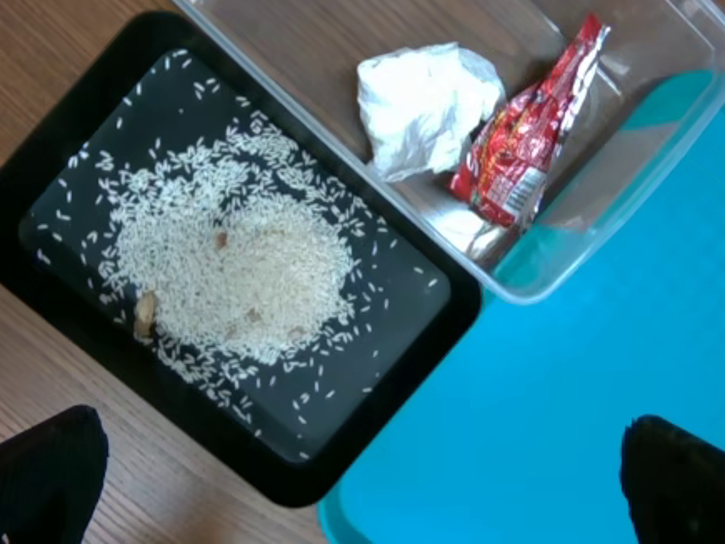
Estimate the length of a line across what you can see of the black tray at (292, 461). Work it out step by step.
Physical size: about 27.8 cm
Opposite edges: (50, 114), (393, 411)
Size in pixels = sqrt((393 - 50)^2 + (411 - 114)^2) = 454 px
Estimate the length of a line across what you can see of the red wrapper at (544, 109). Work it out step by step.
Physical size: about 13.4 cm
Opposite edges: (483, 215), (597, 19)
Size in pixels = sqrt((597 - 483)^2 + (215 - 19)^2) = 227 px
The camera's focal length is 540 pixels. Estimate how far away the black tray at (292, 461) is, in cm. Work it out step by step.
Distance = focal length * physical size / size in pixels = 540 * 27.8 / 454 = 33.1 cm
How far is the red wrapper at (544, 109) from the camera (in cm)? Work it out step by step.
Distance = focal length * physical size / size in pixels = 540 * 13.4 / 227 = 31.9 cm
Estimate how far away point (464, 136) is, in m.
0.330
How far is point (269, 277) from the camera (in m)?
0.358
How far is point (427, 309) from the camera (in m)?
0.368
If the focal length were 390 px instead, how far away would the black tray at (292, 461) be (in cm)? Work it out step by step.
Distance = focal length * physical size / size in pixels = 390 * 27.8 / 454 = 23.9 cm
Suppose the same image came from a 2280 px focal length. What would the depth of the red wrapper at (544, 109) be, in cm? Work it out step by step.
Distance = focal length * physical size / size in pixels = 2280 * 13.4 / 227 = 134.6 cm
